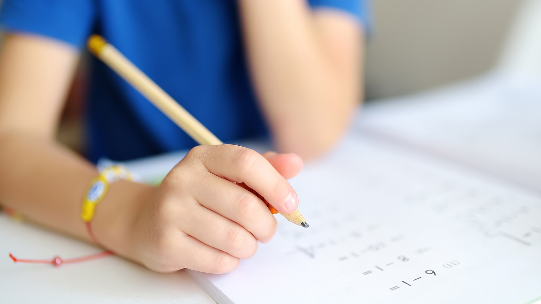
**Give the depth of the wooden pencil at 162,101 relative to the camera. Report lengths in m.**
Roughly 0.296 meters.

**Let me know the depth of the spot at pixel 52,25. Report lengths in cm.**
It's about 39.8 centimeters away.

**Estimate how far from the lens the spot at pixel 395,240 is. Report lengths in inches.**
Its depth is about 11.5 inches.

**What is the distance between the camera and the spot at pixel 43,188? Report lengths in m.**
Its depth is about 0.321 meters.

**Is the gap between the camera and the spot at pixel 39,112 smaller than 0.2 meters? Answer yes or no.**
no

